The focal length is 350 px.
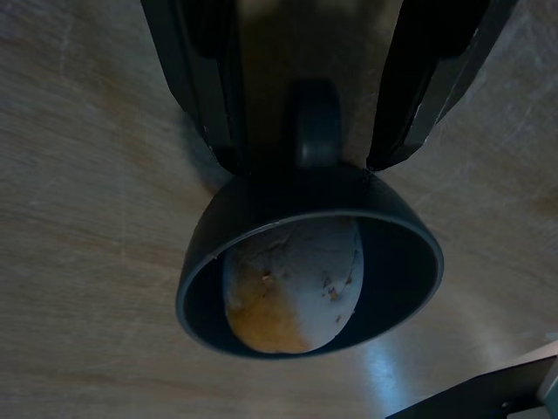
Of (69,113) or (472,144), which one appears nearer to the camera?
(69,113)

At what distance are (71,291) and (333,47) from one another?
190 millimetres

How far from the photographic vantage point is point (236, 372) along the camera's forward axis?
326mm

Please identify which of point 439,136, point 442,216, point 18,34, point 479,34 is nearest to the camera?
point 479,34

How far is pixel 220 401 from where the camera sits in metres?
0.39

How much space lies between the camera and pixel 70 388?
31.0 cm

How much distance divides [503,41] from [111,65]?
0.13m

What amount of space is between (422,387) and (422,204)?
376 millimetres

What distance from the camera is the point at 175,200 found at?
6.07 inches

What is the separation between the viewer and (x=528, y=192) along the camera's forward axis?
179mm

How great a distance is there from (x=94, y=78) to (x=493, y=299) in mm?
304

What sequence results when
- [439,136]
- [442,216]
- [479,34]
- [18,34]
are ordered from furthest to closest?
[442,216] > [439,136] > [18,34] > [479,34]

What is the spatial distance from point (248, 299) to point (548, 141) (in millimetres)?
150

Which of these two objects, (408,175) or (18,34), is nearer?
(18,34)

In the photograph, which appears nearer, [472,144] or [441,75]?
[441,75]

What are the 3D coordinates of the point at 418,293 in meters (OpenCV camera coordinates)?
(0.053, 0.029, 0.131)

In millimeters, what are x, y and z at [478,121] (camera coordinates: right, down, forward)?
(82, -40, 141)

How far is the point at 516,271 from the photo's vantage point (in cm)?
24.1

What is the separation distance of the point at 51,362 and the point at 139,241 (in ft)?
0.58

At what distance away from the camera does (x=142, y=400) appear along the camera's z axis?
35.7 centimetres

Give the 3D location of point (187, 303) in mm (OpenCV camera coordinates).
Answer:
(-31, 29, 114)

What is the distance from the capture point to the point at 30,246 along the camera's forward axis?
165 millimetres

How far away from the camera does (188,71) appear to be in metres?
0.07
